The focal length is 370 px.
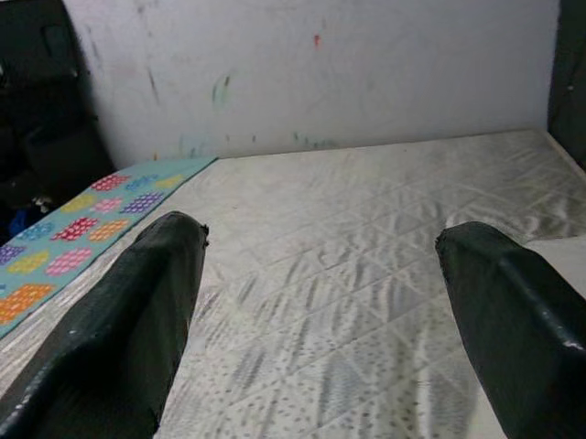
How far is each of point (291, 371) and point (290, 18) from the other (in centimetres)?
115.6

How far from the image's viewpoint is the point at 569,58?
95.9 centimetres

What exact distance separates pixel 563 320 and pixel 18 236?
5.315 feet

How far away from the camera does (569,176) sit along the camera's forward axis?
35.38 inches

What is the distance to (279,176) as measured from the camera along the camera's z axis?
1.30 meters

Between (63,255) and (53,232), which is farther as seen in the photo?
(53,232)

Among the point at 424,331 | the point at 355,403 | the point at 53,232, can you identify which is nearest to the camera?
the point at 355,403

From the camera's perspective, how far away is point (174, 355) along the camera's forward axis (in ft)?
0.26

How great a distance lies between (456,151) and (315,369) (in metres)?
0.87

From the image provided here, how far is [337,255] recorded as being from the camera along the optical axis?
0.83 m

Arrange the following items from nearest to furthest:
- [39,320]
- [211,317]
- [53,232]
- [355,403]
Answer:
1. [355,403]
2. [211,317]
3. [39,320]
4. [53,232]

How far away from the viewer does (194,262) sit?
0.09 meters

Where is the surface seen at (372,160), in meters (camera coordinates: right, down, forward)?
(0.264, -0.187, 1.247)

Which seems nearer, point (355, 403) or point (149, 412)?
point (149, 412)

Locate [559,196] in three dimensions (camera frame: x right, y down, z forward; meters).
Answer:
(0.603, -0.046, 0.844)

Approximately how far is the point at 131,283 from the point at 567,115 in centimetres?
121.7

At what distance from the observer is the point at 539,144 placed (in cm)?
107.7

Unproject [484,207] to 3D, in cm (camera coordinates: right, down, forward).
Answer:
(44.8, -2.2, 87.4)

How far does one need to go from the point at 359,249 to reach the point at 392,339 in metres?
0.26

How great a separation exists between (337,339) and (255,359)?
14.0 cm

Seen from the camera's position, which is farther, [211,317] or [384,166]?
[384,166]

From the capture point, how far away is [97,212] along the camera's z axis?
135.3 centimetres

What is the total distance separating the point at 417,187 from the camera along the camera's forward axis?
1.02m
